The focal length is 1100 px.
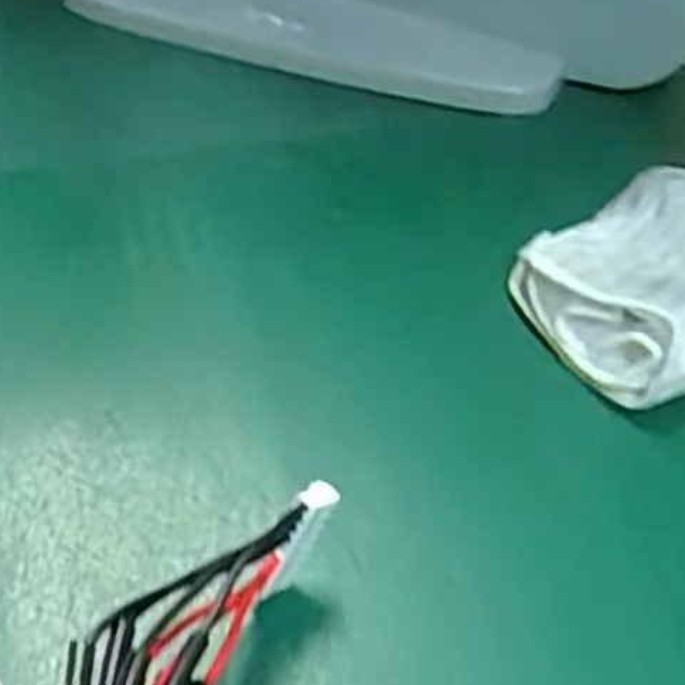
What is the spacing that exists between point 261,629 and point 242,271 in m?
0.163

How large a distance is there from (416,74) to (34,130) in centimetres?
17.7

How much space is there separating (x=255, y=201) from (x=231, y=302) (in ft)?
0.178

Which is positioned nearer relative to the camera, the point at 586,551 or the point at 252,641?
the point at 252,641

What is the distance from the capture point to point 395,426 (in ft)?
1.288

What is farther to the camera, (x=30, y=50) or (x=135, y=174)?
(x=30, y=50)

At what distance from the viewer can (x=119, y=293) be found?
0.424 meters

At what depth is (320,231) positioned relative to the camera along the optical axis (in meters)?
0.450

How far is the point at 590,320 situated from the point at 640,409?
3.6cm

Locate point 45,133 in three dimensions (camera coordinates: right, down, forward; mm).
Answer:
(-133, -93, 491)

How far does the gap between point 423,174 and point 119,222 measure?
13.3 centimetres

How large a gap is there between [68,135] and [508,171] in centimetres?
19.5

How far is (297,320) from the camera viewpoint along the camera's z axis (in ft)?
1.383

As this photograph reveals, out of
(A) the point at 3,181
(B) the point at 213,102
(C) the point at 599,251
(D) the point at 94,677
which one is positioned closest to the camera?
(D) the point at 94,677

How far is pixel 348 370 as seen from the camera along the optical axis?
408 millimetres

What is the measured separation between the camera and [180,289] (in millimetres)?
428

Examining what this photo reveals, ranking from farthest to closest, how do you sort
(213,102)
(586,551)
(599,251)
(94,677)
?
1. (213,102)
2. (599,251)
3. (586,551)
4. (94,677)

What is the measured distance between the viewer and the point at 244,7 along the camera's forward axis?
54.5 cm

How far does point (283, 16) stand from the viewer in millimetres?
542

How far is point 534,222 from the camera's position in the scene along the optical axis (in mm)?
445

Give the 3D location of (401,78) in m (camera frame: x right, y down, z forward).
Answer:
(0.027, -0.123, 0.520)

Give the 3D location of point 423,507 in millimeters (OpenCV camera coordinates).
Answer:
(28, 56, 370)
